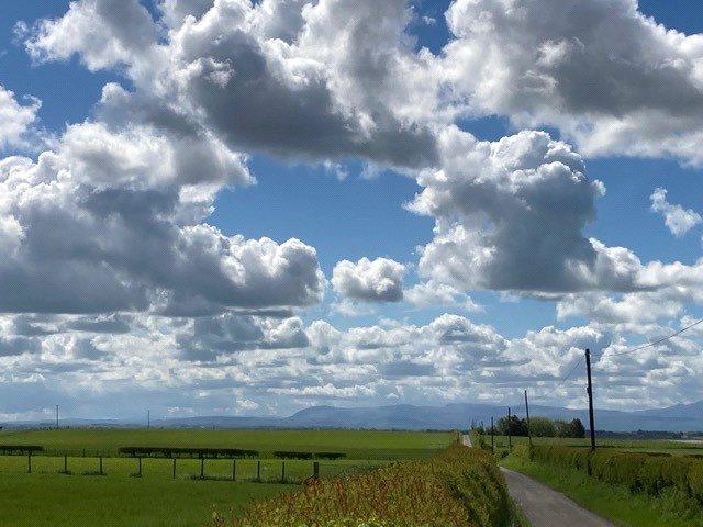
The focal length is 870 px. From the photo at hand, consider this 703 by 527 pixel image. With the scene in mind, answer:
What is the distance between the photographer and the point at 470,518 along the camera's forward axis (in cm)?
1498

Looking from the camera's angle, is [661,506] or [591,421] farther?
[591,421]

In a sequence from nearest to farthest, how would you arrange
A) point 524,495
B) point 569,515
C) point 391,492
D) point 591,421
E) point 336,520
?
point 336,520 → point 391,492 → point 569,515 → point 524,495 → point 591,421

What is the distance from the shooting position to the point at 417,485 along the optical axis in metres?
14.3

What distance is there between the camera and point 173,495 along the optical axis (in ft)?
151

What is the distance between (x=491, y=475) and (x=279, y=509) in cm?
1620

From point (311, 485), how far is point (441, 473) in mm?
5496

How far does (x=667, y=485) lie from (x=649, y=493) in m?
2.30

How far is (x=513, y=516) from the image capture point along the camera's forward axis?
95.1 ft

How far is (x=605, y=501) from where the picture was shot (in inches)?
1706

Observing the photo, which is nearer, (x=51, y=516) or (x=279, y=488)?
(x=51, y=516)

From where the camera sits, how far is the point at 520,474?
75.6 m

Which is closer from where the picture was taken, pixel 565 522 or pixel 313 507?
pixel 313 507

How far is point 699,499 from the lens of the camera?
32.4 m

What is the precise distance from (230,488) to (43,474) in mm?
16429

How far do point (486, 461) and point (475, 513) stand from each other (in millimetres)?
11927

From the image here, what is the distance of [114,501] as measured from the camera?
140 feet

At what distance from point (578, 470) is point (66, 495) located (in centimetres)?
3220

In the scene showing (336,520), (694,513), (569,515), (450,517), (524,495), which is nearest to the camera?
(336,520)

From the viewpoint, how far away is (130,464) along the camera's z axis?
79375 mm

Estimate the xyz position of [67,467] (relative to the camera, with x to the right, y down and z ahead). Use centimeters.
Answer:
(-2547, 1828, 7794)

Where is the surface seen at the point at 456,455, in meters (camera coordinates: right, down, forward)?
(3.29, 6.02, 27.27)

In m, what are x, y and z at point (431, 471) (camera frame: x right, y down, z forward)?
(1.69, 4.42, 18.45)
